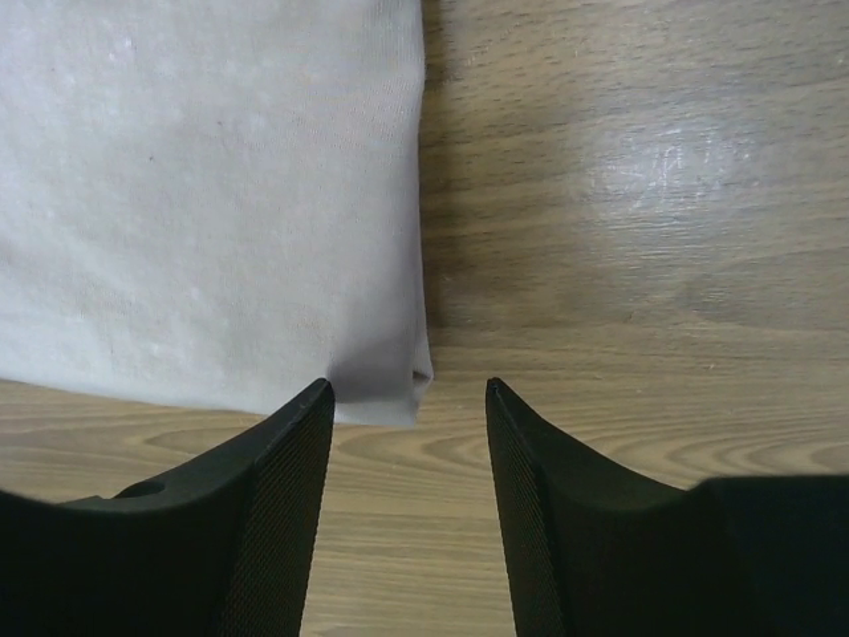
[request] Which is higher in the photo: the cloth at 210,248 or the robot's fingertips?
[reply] the cloth at 210,248
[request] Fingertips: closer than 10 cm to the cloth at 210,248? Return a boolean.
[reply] true
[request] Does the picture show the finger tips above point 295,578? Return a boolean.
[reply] true
